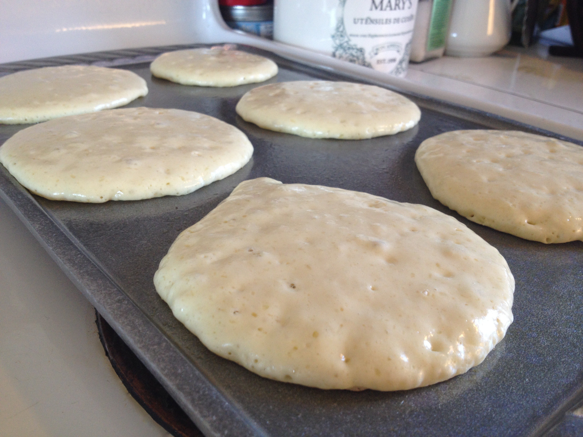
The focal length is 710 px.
[request] Need depth of the round pancake @ (337, 288) from the camera. Reply in plain English.
[reply] About 9.3 inches.
[request] In terms of distance from the camera, by what margin does the surface at (203, 164) exceed the surface at (301, 313)? Reply in plain English.
[reply] by 2.6 inches
[request] Check: the surface at (91, 171) nearer than 28 inches to camera?
[reply] yes
[request] What's the depth of the surface at (527, 172) in this frame? Reply in plain English.
[reply] 11.6 inches or so.
